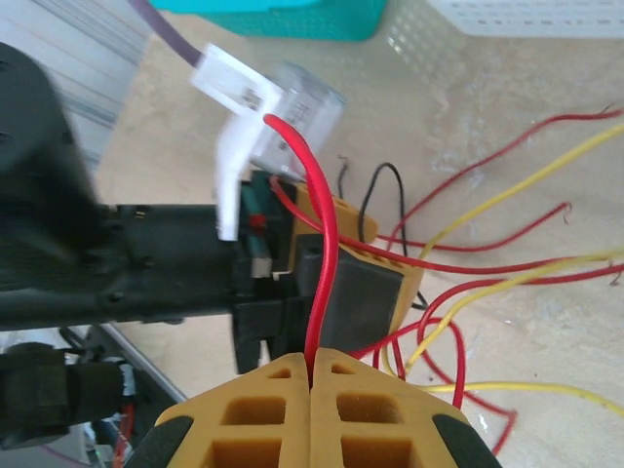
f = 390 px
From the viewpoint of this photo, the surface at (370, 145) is 0.344 m away.
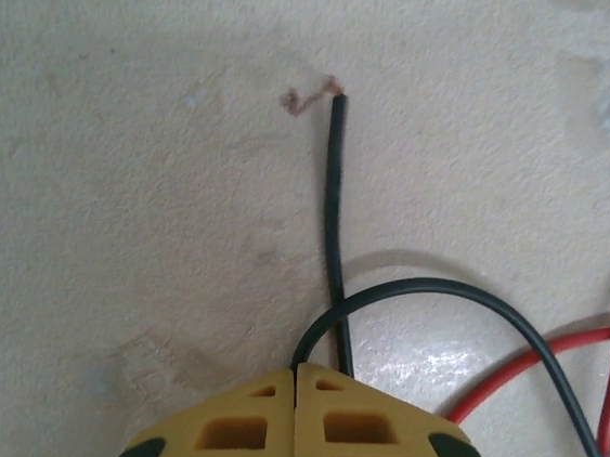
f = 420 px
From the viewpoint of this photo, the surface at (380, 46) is 0.088 m away.
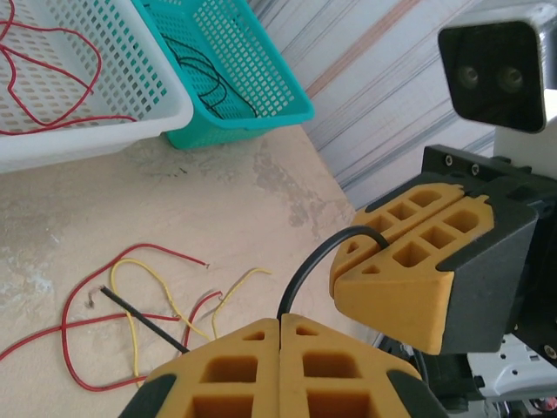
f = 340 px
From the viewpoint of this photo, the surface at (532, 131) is 0.122 m away.
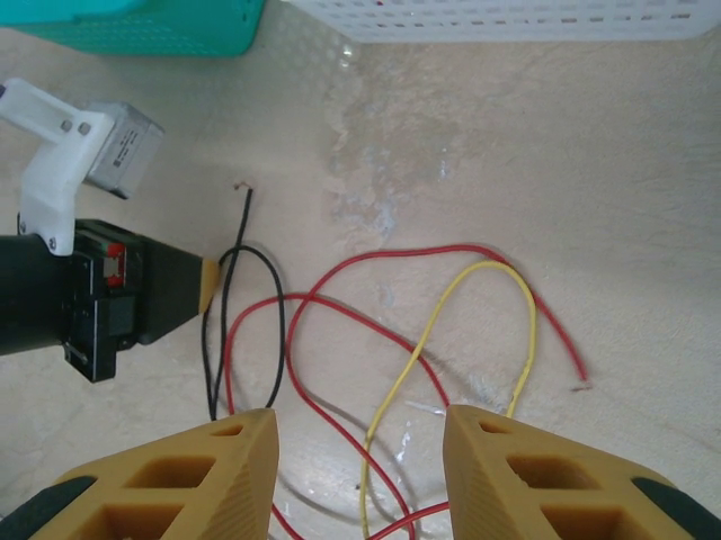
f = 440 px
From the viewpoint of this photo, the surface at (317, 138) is 0.288 m away.
